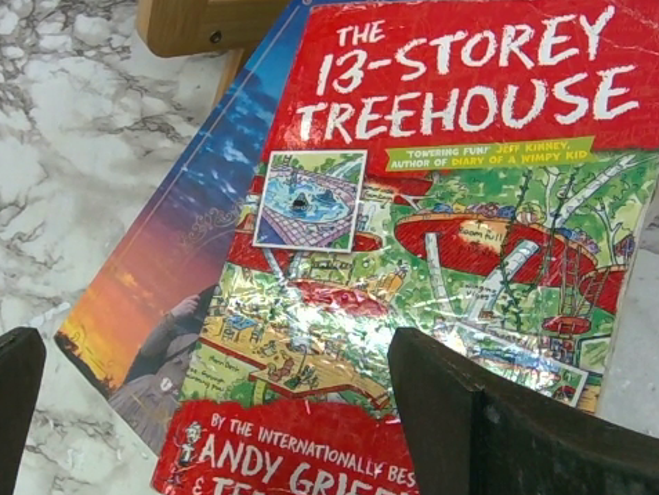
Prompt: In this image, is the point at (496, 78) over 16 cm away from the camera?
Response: yep

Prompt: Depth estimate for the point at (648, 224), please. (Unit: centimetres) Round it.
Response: 30

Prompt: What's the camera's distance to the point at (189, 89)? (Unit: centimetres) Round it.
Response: 40

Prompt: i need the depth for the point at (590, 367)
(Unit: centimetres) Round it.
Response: 17

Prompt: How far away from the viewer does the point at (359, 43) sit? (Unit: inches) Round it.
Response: 9

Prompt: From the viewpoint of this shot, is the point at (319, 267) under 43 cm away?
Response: yep

